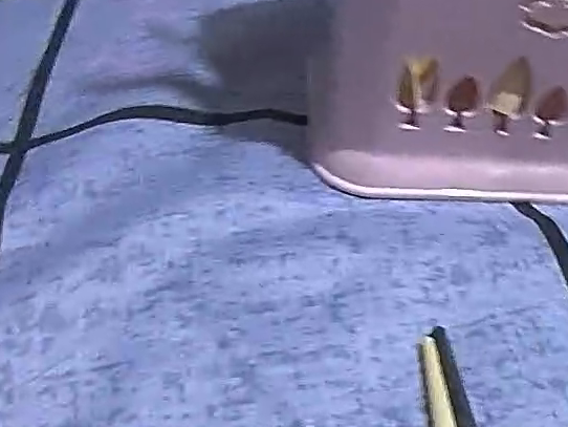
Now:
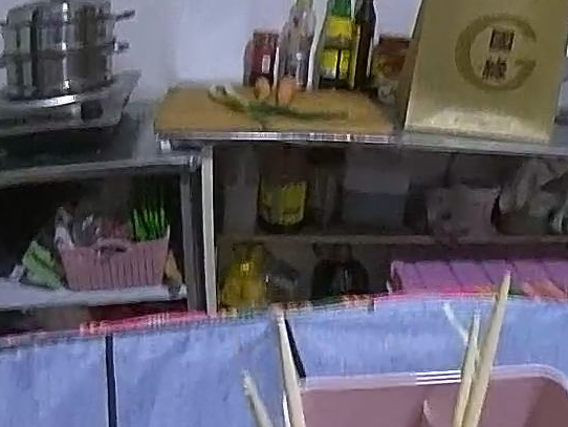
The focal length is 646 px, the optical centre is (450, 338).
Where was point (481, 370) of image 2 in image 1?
out of view
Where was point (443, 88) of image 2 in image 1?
out of view
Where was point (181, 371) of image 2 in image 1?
out of view
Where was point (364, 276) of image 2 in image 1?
out of view
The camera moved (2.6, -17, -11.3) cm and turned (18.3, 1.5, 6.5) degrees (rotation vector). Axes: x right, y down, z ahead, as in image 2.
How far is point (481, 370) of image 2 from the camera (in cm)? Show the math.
Match in image 1: out of view, so can't triangulate
Depth by eye ~ 28.4 cm
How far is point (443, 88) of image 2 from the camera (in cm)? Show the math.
Match in image 1: out of view, so can't triangulate
Depth by eye ~ 115.2 cm
